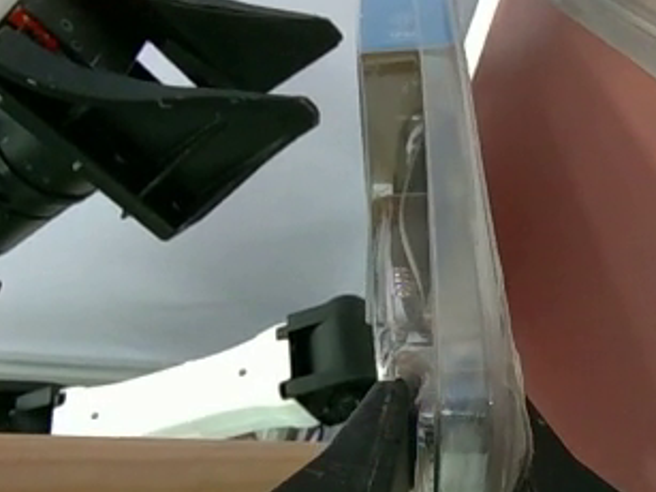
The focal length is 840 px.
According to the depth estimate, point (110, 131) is 35.3 cm from the camera.
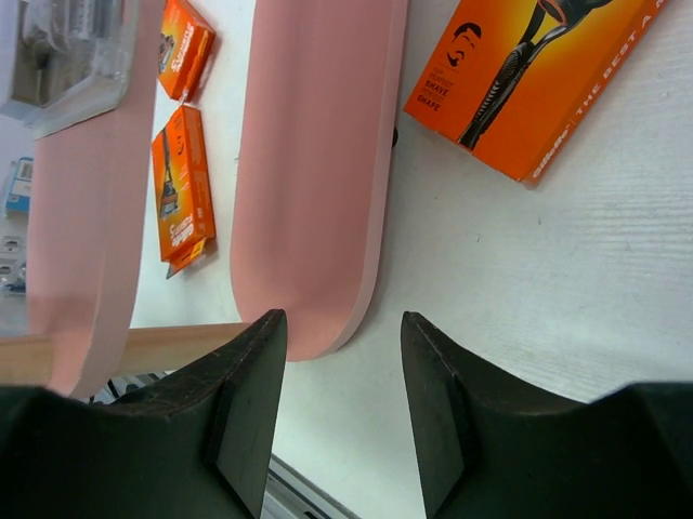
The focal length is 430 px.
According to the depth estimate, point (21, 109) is 24.7 cm from the camera.
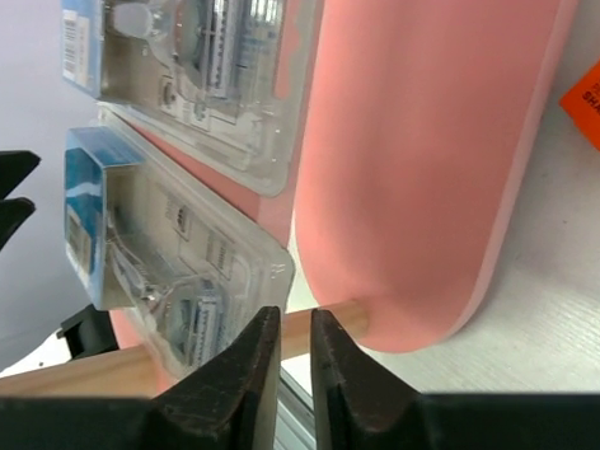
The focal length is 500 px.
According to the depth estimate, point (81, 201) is 26.4 cm from the camera.
